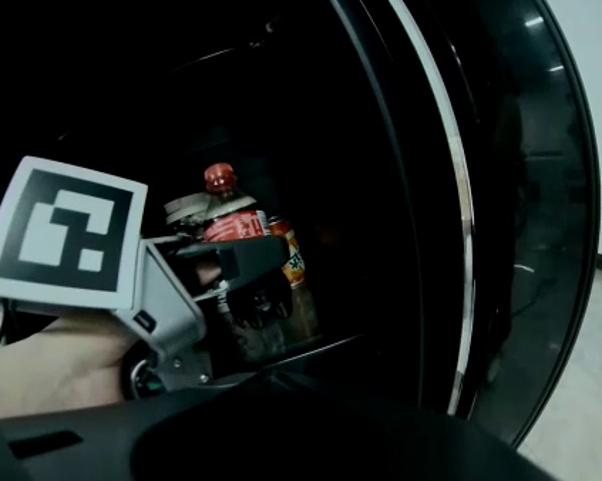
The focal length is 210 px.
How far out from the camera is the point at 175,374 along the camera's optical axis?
91 mm

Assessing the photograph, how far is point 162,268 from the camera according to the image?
87 millimetres

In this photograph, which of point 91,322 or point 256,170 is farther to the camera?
point 256,170

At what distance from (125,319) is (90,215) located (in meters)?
0.05

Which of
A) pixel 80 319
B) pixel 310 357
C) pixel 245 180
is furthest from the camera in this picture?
pixel 245 180

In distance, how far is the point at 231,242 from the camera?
0.13m

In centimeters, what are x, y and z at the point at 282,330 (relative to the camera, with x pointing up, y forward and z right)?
(-15.2, 34.0, -3.0)

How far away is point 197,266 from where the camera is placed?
0.380ft

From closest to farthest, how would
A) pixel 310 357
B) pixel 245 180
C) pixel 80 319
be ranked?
1. pixel 80 319
2. pixel 310 357
3. pixel 245 180

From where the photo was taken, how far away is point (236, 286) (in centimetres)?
12.4

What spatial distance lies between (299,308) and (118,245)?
304 mm

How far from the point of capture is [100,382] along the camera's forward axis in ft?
0.21

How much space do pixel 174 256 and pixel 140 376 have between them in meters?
0.07

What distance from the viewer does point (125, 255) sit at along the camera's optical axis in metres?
0.07

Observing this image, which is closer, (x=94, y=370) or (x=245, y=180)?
(x=94, y=370)

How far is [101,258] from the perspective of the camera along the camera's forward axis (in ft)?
0.22

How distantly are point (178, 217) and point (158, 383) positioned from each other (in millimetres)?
241

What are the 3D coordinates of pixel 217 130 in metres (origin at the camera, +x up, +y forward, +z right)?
(0.193, 0.339, -0.139)

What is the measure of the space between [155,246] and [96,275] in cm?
3.1

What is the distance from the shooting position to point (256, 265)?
142 millimetres

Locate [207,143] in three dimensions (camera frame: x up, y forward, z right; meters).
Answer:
(0.172, 0.339, -0.157)

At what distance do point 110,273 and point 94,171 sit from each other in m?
0.05

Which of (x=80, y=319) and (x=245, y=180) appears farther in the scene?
(x=245, y=180)
